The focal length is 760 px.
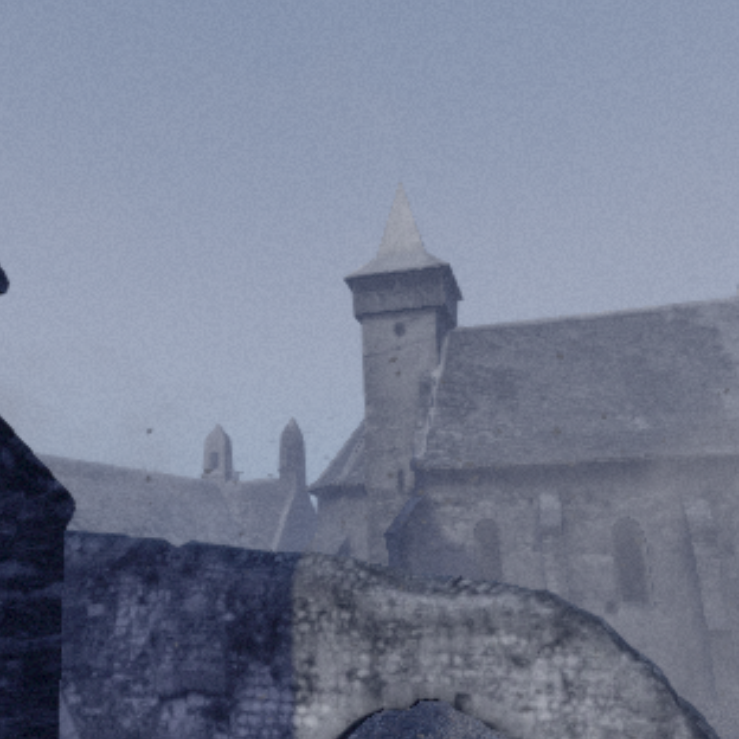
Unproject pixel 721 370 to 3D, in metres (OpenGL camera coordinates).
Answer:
(11.99, -0.02, -26.96)

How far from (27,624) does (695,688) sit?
2241cm

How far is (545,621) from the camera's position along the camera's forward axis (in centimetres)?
746

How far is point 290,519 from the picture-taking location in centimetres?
4852

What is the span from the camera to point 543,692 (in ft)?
24.0

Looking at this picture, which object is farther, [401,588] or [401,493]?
[401,493]

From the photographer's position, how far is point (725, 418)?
25.4m

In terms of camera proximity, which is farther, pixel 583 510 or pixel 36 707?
pixel 583 510

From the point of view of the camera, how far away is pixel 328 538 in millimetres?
35374

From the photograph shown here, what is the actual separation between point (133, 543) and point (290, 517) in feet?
131

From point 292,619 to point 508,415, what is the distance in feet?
66.2

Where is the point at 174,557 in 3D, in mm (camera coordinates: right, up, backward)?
(-2364, -2252, -8998)

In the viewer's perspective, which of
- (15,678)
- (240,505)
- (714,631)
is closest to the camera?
(15,678)

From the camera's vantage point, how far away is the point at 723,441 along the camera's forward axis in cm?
2463

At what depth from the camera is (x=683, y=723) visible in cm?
690

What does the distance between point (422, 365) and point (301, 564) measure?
21969 millimetres

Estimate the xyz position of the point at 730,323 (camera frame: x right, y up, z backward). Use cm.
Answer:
(1306, 171, -2857)

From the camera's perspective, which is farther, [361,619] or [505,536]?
[505,536]

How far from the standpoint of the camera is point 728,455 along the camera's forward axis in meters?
24.1

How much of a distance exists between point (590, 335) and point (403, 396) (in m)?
7.57

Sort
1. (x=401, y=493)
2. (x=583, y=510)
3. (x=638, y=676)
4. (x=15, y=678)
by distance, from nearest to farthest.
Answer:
1. (x=15, y=678)
2. (x=638, y=676)
3. (x=583, y=510)
4. (x=401, y=493)

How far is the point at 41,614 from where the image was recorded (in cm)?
635

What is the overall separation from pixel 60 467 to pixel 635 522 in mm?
26279
